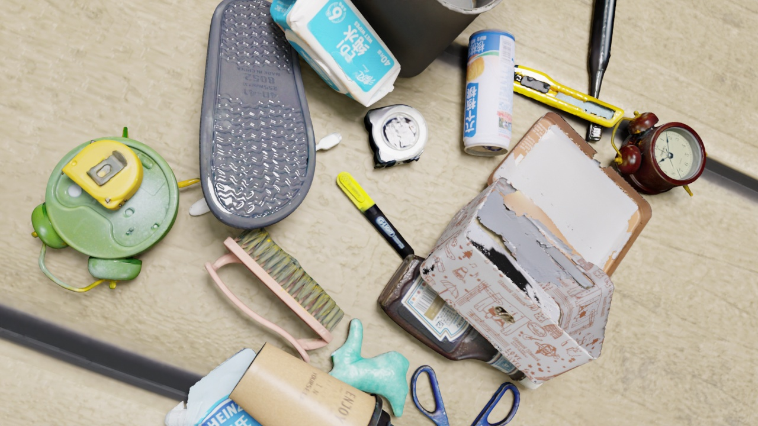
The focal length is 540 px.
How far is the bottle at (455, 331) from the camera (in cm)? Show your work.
Edges: (409, 254), (527, 386)
Physical span across the line of sight ≈ 19.0 cm
Apparent span = √((527 − 409)² + (386 − 254)²) = 177 px
Distance from the camera = focal length × physical span ÷ apparent span = 540 × 19.0 ÷ 177 = 58.0 cm
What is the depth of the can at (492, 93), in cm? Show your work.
Edges: (493, 30), (486, 156)
Physical span across the line of sight ≈ 14.4 cm
Apparent span = √((493 − 486)² + (156 − 30)²) = 126 px
Distance from the camera = focal length × physical span ÷ apparent span = 540 × 14.4 ÷ 126 = 61.7 cm
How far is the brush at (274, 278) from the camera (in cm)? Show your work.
Edges: (224, 241), (328, 342)
Physical span across the line of sight ≈ 14.7 cm
Apparent span = √((328 − 224)² + (342 − 241)²) = 145 px
Distance from the camera = focal length × physical span ÷ apparent span = 540 × 14.7 ÷ 145 = 54.7 cm
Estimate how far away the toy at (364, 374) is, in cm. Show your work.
Edges: (331, 354), (405, 402)
Physical span across the line of sight ≈ 9.2 cm
Apparent span = √((405 − 331)² + (402 − 354)²) = 88 px
Distance from the camera = focal length × physical span ÷ apparent span = 540 × 9.2 ÷ 88 = 56.5 cm
